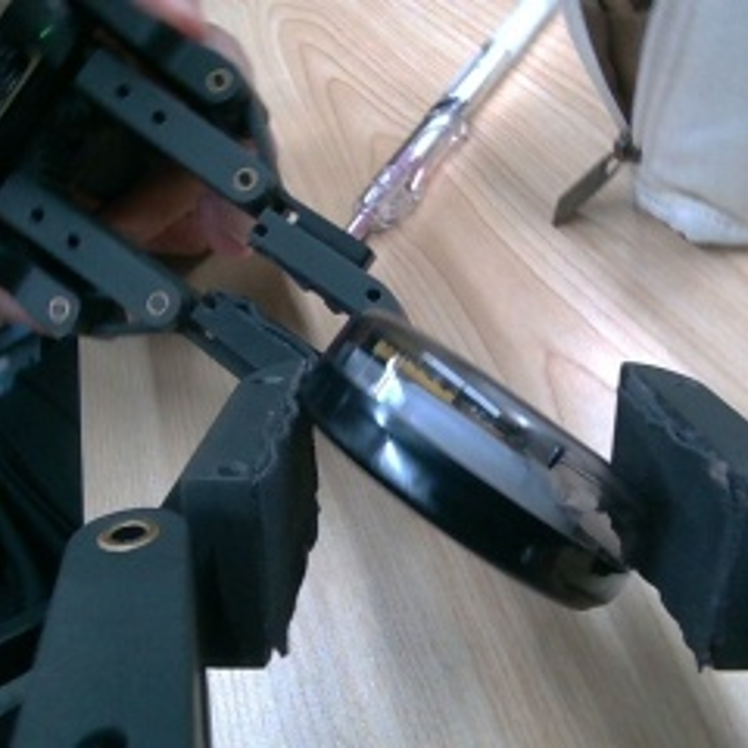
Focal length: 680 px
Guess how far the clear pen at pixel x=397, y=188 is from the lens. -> Along the camera's viewing axis, the clear pen at pixel x=397, y=188 is 210 millimeters out.
